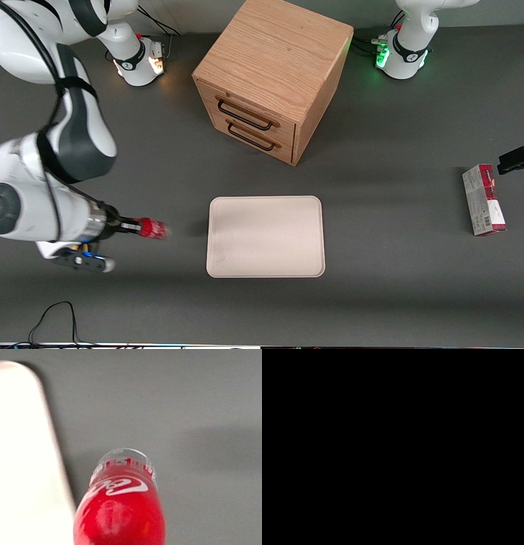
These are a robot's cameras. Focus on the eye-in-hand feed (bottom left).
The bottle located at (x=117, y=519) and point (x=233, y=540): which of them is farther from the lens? It would be point (x=233, y=540).
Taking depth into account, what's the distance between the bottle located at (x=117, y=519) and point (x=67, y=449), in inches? Estimated: 10.8 in.
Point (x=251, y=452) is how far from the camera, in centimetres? About 40.7 cm.
